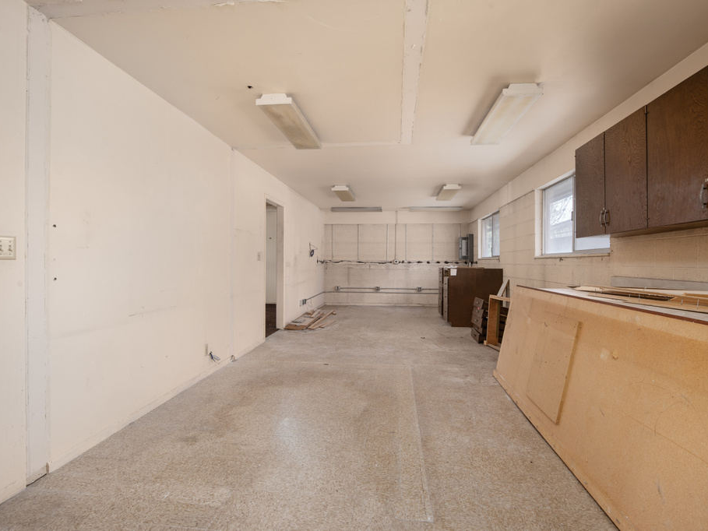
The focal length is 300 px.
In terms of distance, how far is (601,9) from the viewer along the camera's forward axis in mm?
1603

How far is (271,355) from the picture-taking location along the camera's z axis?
383 cm

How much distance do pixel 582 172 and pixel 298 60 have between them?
2578 mm

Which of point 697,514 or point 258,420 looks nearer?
point 697,514

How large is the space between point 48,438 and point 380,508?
1.86m

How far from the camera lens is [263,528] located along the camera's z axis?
1.32 m

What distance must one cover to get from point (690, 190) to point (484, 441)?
1910mm

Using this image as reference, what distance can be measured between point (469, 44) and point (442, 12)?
0.33 m

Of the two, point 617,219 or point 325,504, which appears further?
point 617,219

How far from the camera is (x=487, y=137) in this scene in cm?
310

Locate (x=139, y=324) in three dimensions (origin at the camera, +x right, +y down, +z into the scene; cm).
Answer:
(-164, 45, 228)

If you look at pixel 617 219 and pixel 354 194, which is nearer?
pixel 617 219

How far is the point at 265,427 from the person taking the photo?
2.14 m

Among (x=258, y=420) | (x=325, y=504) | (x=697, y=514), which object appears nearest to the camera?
(x=697, y=514)

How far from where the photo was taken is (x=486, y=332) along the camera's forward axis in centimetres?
442

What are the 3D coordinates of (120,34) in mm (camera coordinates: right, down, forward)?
(-1410, -1391, 1797)

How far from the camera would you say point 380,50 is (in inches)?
75.5

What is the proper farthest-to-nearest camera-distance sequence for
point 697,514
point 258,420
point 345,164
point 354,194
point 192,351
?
point 354,194, point 345,164, point 192,351, point 258,420, point 697,514

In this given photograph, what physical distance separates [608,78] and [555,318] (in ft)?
5.94

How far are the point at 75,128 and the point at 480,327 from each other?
15.8 feet

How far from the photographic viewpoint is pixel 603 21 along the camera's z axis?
168cm

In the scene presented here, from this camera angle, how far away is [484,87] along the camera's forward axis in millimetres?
2335

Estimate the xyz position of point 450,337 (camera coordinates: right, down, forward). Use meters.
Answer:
(1.53, 1.14, 4.78)
